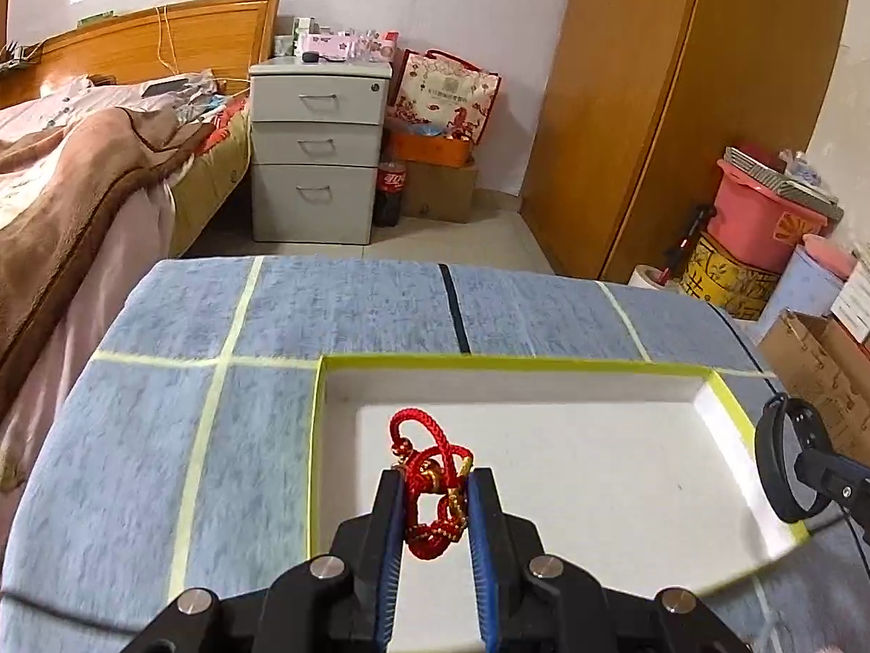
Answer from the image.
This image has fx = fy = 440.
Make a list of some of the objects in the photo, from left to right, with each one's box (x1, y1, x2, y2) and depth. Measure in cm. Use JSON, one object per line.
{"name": "gray drawer cabinet", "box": [250, 57, 391, 244], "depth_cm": 105.4}
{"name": "cardboard box", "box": [385, 127, 472, 168], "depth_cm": 134.2}
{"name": "cardboard box", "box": [401, 162, 478, 223], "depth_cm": 148.7}
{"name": "yellow bucket", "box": [679, 233, 780, 320], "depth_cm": 92.9}
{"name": "pink plastic bucket", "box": [707, 160, 827, 273], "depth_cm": 78.0}

